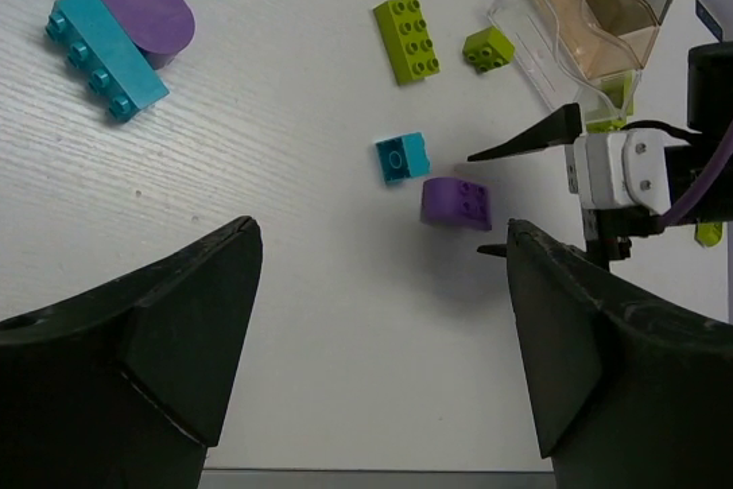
Input: In this wrist-camera shot, is the cyan-blue two-by-four studded brick @ (101, 50) to the right or the left of the lime green brick @ (400, 20)?
Output: Left
Input: Using the lime green brick @ (400, 20) as the baseline, is the cyan-blue two-by-four studded brick @ (101, 50) closer to the camera or farther from it?
Output: Closer
Input: Getting the purple brick @ (457, 202) to the cyan-blue two-by-four studded brick @ (101, 50) means moving it which way on screen, right or left?
Output: Left
Input: In the camera image, is the purple brick @ (457, 202) up or down from the lime green brick @ (400, 20)?
Output: Down
Input: To place the cyan-blue two-by-four studded brick @ (101, 50) at the purple brick @ (457, 202), would a person move it down or up in the picture?
Output: Down
